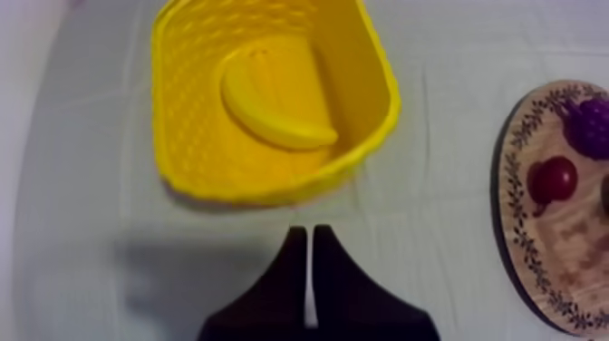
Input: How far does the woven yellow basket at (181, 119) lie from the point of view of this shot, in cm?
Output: 31.3 centimeters
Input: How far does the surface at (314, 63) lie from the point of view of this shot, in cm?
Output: 40.1 centimeters
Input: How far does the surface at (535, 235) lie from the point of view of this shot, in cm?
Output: 31.5 centimeters
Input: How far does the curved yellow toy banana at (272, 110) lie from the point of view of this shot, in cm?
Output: 38.4 centimeters
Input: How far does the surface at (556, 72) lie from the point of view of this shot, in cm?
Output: 38.4 centimeters
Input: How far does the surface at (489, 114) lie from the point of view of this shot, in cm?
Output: 37.3 centimeters
